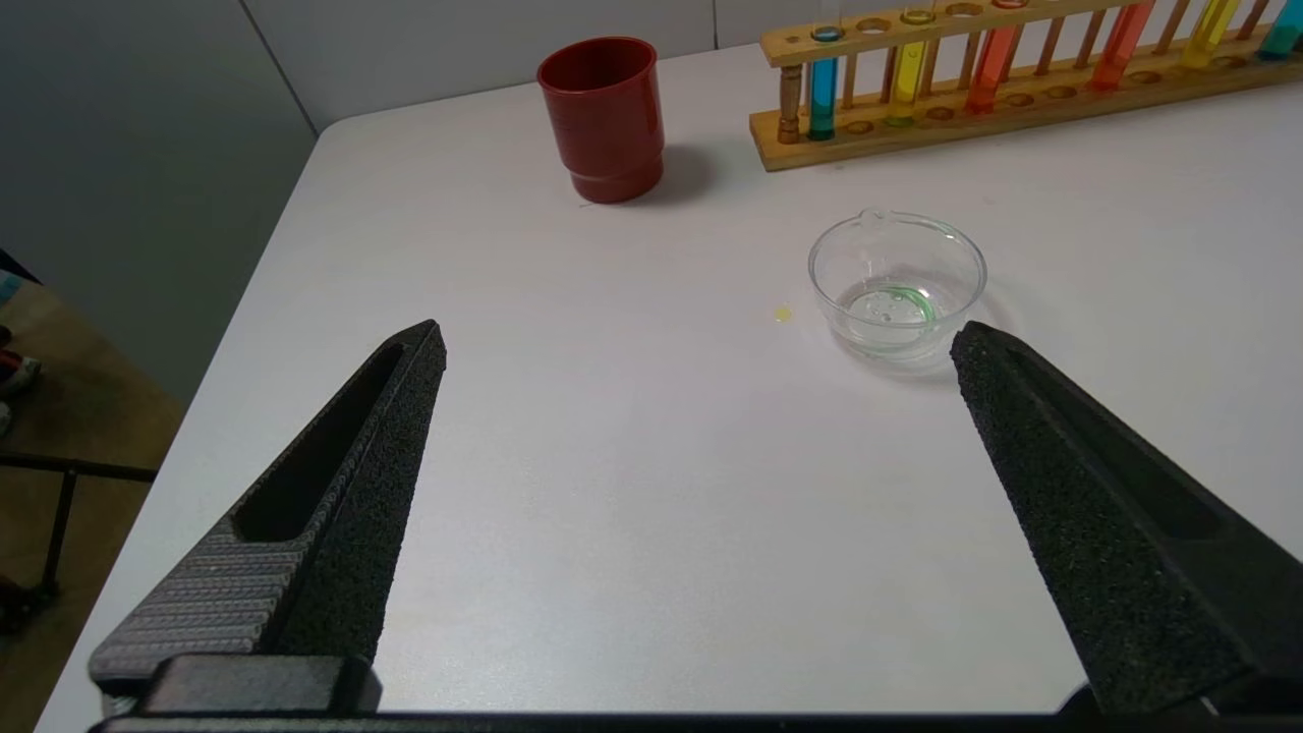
**Question:** Suppose you tipped the photo onto its side so its top edge faced right. Which of the dark-red cup or the yellow tube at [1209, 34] would sit nearer the right edge?
A: the yellow tube
B: the dark-red cup
**Answer:** A: the yellow tube

**Question:** If air were blown at the yellow tube from the outside inward toward the photo's middle, which way would the yellow tube be pushed, left or right?
A: left
B: right
**Answer:** A: left

**Question:** If the dark-red cup slid steadily rightward across the picture while the yellow tube stayed put, would their side-to-side gap shrink at first?
A: no
B: yes
**Answer:** B: yes

**Question:** Rotate this image 180 degrees: would the dark-red cup then appear higher than the yellow tube?
A: no
B: yes
**Answer:** B: yes

